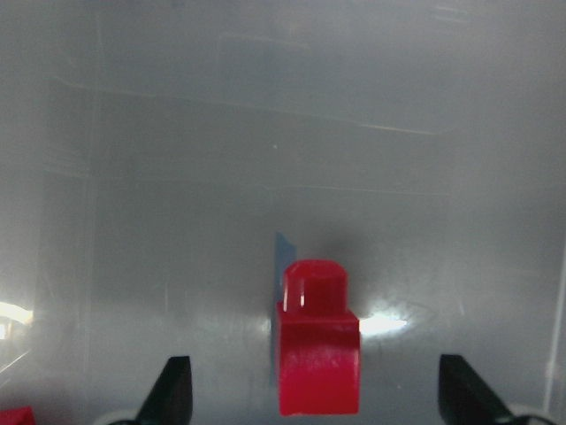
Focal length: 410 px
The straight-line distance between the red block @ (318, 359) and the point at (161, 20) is 15.5 centimetres.
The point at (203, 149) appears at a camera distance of 18.2 centimetres.
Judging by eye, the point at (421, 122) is 19.0 centimetres from the camera.
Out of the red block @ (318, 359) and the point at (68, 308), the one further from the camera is the point at (68, 308).
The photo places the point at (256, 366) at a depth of 19.0 centimetres.
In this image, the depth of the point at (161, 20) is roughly 17.7 centimetres.
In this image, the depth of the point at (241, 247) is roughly 18.6 centimetres.
